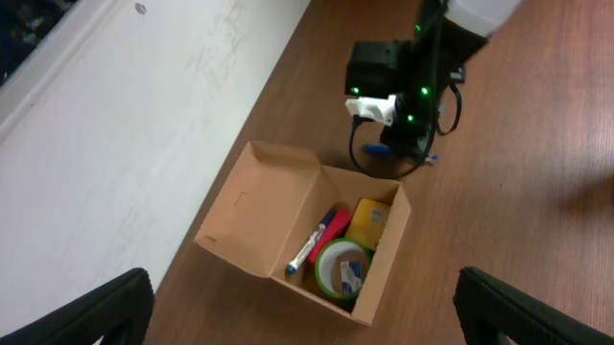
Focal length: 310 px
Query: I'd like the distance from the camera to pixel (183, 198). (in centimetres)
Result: 68.2 cm.
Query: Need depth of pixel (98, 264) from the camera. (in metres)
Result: 0.553 m.
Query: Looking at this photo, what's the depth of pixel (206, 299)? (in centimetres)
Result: 59.4 cm.
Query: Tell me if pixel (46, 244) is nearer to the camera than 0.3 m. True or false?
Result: False.
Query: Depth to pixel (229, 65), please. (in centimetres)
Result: 72.6 cm.
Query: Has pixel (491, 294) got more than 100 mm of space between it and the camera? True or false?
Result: False.
